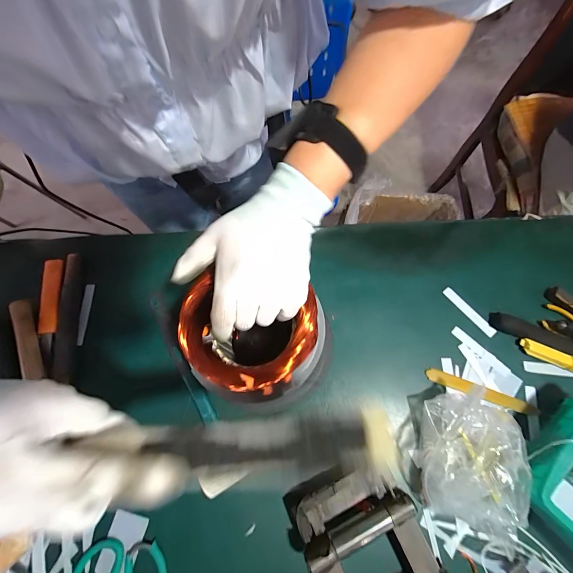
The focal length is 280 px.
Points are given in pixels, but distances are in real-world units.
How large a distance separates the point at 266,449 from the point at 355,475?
27.3cm

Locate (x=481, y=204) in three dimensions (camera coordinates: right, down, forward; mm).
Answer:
(982, -413, 1414)

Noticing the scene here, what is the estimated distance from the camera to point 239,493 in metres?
0.376

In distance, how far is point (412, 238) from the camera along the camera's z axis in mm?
517

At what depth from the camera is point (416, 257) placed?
0.504 m

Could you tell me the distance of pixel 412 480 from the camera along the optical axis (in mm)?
380

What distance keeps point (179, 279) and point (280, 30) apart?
26.0cm

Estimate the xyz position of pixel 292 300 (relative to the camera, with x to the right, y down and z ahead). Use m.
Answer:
(0.006, 0.014, 0.266)

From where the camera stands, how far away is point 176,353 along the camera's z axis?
1.319 ft

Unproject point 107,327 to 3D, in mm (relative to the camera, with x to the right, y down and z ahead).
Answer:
(-291, 67, 457)

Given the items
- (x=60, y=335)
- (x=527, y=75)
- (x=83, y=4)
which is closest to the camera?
(x=83, y=4)

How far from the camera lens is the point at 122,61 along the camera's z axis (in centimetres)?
18.8

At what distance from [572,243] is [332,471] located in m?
0.579

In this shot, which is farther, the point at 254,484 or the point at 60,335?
the point at 60,335

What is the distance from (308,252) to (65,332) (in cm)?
40.2

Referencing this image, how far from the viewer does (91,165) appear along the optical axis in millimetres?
310

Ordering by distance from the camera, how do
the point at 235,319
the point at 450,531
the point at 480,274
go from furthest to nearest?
the point at 480,274
the point at 450,531
the point at 235,319

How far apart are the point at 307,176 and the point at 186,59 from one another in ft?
0.410

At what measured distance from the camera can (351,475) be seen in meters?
0.356

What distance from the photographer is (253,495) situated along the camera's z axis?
0.375 meters

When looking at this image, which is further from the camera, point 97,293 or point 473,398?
point 97,293

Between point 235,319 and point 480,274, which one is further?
point 480,274

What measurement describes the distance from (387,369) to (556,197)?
2.491 ft
